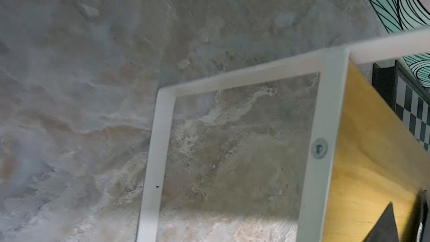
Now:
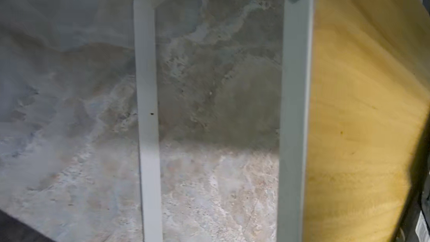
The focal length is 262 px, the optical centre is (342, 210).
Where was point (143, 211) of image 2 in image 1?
out of view
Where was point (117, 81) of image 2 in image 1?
[130, 158]
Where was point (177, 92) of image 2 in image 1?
[184, 166]
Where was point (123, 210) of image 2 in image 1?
out of view
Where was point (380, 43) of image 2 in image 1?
[377, 171]
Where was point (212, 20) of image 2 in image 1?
[224, 105]
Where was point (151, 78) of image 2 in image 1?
[162, 155]
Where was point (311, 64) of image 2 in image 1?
[326, 206]
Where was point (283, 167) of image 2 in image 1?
out of view
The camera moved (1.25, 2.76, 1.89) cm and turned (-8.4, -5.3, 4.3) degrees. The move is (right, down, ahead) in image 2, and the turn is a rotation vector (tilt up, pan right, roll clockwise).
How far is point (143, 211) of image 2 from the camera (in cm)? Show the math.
Match in image 1: out of view, so can't triangulate
Estimated depth: about 18.9 cm
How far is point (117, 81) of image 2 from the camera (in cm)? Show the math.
Match in image 1: (130, 158)
Lens distortion: small, but non-square pixels can throw off triangulation
Estimated depth: about 16.9 cm
